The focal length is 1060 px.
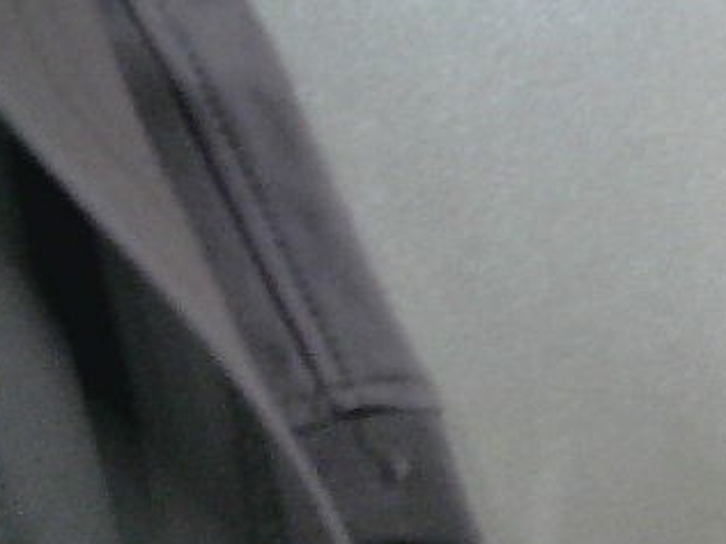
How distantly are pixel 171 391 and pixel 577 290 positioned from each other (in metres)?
0.061

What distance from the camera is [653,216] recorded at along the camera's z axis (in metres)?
0.159

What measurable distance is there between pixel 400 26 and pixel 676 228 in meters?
0.051

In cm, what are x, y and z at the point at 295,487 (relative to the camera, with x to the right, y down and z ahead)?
(-0.9, 2.8, 13.8)

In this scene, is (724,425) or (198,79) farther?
(724,425)

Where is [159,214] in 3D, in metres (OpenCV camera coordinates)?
(-0.026, -0.007, 0.135)

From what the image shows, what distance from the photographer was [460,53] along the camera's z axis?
0.152 metres

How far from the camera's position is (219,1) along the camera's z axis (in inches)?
5.59

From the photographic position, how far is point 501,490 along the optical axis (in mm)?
154

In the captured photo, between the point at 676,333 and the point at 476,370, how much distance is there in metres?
0.031

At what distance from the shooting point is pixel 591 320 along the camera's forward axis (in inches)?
6.18

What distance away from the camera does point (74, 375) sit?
134mm

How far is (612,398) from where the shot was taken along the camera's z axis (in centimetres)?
15.8

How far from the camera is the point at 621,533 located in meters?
0.158

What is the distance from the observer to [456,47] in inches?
5.99

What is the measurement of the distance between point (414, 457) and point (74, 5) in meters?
0.075

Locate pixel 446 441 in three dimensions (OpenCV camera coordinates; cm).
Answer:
(1.1, 2.3, 14.7)

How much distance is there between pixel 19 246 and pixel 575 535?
0.089m

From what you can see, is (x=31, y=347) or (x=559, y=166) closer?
(x=31, y=347)

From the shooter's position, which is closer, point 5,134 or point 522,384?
point 5,134
